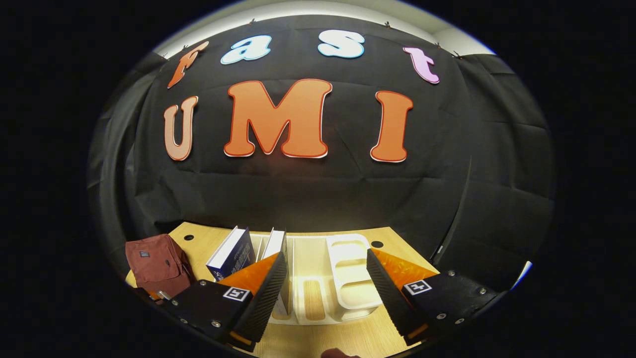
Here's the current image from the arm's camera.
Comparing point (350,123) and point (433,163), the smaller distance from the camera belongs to point (350,123).
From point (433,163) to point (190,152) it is 102.0 cm.
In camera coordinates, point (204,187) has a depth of 53.5 cm.
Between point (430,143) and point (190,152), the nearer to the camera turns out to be point (190,152).
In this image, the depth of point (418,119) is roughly 50.3 cm.
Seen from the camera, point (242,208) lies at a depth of 59.3 cm.
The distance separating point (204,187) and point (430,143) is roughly 96.2 cm.
